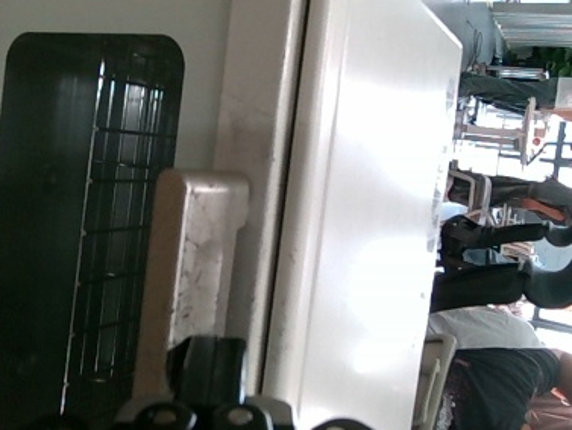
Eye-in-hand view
- the silver bar handle located at <196, 251> camera range (inches): 6
- estimated depth of the surface at <23, 228> (inches): 10
- the surface at <76, 403> camera depth (inches): 12
- depth to the surface at <413, 29> (inches): 9
- measured distance the surface at <413, 29> to the surface at <196, 63> (inches): 4
